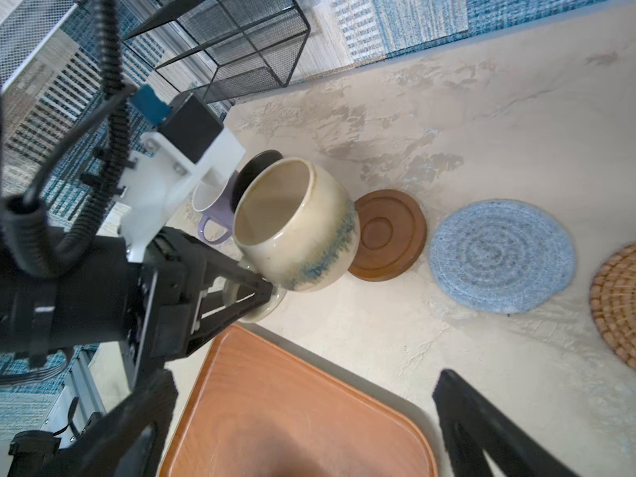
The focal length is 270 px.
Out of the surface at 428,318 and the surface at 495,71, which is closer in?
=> the surface at 428,318
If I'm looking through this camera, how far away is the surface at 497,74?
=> I'd estimate 0.337 m.
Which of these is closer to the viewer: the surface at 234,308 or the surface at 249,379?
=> The surface at 234,308, I think.
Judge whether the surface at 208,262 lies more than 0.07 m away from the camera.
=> Yes
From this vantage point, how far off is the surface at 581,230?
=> It's about 0.235 m away.
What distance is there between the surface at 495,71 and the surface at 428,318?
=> It comes to 0.298 m.
